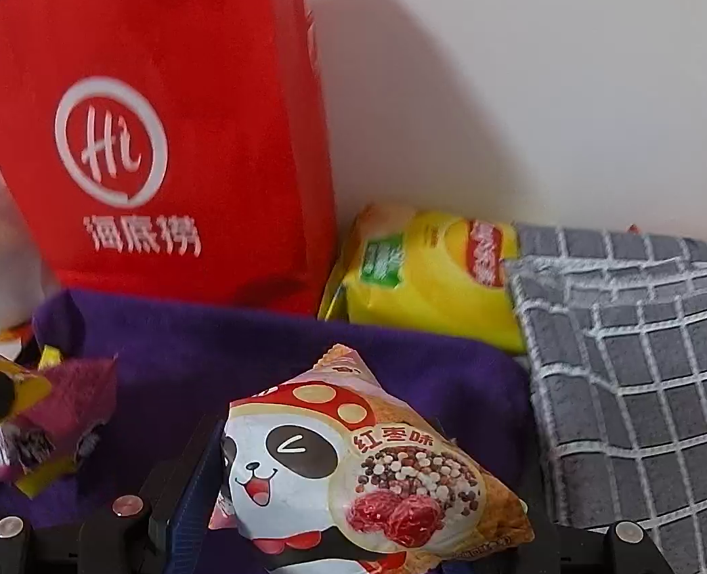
[request] Between the panda snack pouch at (x=366, y=482) and the point at (x=22, y=156), what's closest to the camera?
[reply] the panda snack pouch at (x=366, y=482)
[request] Is the point at (x=638, y=176) less than 0.1 meters away from where the picture was taken? (Y/N)
[reply] N
[request] Using depth, how far is the grey checked cloth at (x=651, y=373) from the point at (x=218, y=65) in m?
[reply] 0.305 meters
[request] Depth-wise, the point at (x=218, y=65) or the point at (x=274, y=348): which comes first?
[reply] the point at (x=218, y=65)
[request] Depth-wise, how much farther is the point at (x=304, y=328) than the point at (x=315, y=403) in m?
[reply] 0.166 meters
[request] Check which of the point at (x=112, y=351) and the grey checked cloth at (x=651, y=373) is farther from the camera.
[reply] the point at (x=112, y=351)
